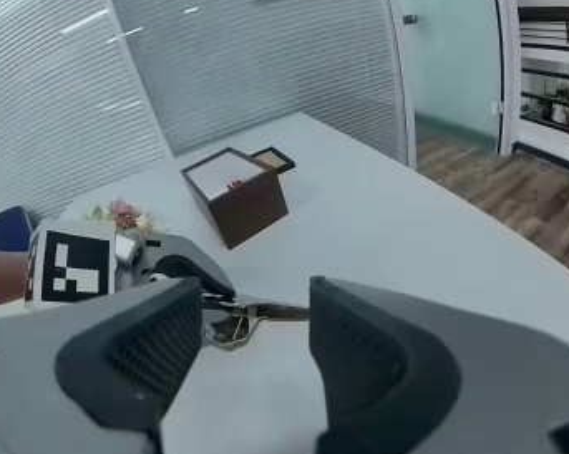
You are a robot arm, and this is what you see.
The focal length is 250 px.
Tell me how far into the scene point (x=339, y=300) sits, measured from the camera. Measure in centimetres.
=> It's about 9.7 cm away.
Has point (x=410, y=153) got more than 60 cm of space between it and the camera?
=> Yep
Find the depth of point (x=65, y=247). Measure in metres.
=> The depth is 0.155 m.
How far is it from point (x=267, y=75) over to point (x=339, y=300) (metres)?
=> Approximately 0.944 m.
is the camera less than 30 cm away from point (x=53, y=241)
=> Yep
